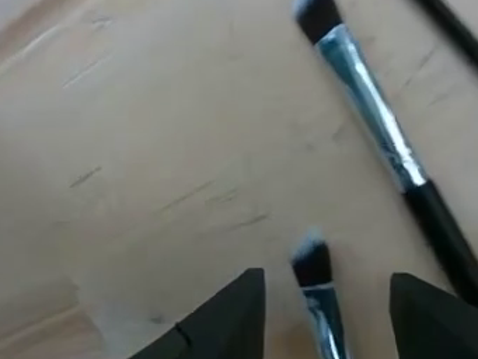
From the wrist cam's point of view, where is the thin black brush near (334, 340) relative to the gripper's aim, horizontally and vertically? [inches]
0.0 inches right, then 0.4 inches down
